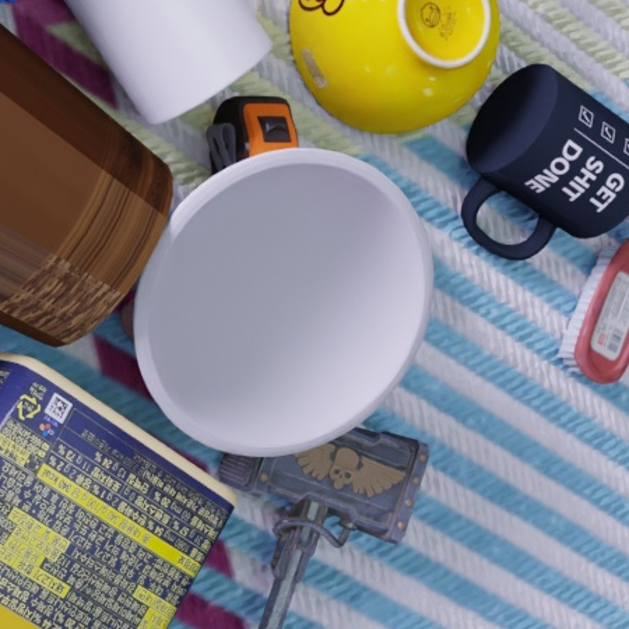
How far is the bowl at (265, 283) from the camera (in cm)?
60.8
